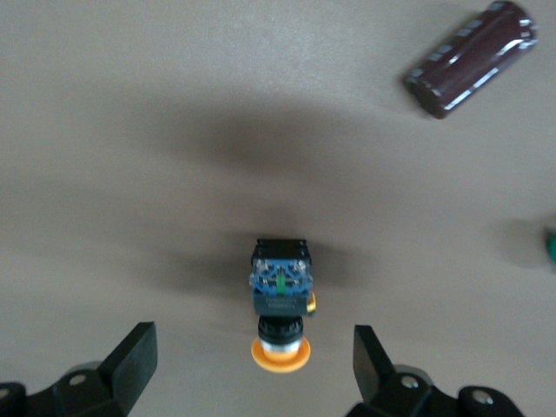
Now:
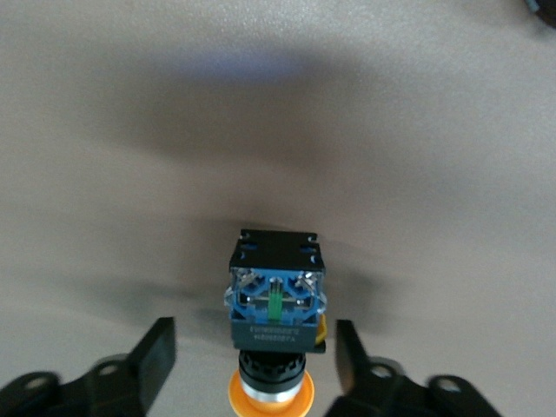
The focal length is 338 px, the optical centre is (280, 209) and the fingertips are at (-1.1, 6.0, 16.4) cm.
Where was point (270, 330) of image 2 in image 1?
[278, 300]
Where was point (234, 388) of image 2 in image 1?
[255, 345]
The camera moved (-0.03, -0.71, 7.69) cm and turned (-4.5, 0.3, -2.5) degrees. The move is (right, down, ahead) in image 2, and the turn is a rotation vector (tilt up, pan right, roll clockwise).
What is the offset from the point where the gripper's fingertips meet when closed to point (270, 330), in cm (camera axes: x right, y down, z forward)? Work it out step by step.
Match in image 1: (278, 300)
Lens distortion: small
Without the rotation = (278, 300) rotated by (4.5, -0.3, 2.5) degrees = (273, 272)
Disparity in y = 272 - 330 = -58 px
Pixels from centre = 272 - 209 = 63 px
Depth = (focal length × move down - pixels from centre × move ahead) / disparity = (338 × (-0.71) - 63 × 7.69) / (-58) = (-239.98 - 484.47) / (-58) = -724.45 / (-58) = 12.5 cm
Right of the camera = (x - centre x) × depth / focal length = (270 - 280) × 12.5 / 338 = -0.4 cm
Down from the camera = (y - centre y) × depth / focal length = (330 - 209) × 12.5 / 338 = 4.5 cm
From the fingertips = (right, down, depth) - fingertips = (-0.4, 4.5, 12.5) - (-1.1, 6.0, 16.4) = (0.7, -1.5, -3.9) cm
Between the fingers? no
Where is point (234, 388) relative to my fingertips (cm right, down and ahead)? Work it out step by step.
Match in image 1: (255, 345)
Lens distortion: small
Without the rotation = (255, 345) rotated by (4.5, -0.3, 2.5) degrees = (249, 314)
Disparity in y = 314 - 388 = -74 px
Pixels from centre = 314 - 209 = 105 px
Depth = (focal length × move down - pixels from centre × move ahead) / disparity = (338 × (-0.71) - 105 × 7.69) / (-74) = (-239.98 - 807.45) / (-74) = -1047.43 / (-74) = 14.2 cm
Right of the camera = (x - centre x) × depth / focal length = (234 - 280) × 14.2 / 338 = -1.9 cm
Down from the camera = (y - centre y) × depth / focal length = (388 - 209) × 14.2 / 338 = 7.5 cm
From the fingertips = (right, down, depth) - fingertips = (-1.9, 7.5, 14.2) - (-1.1, 6.0, 16.4) = (-0.8, 1.5, -2.2) cm
Between the fingers? maybe
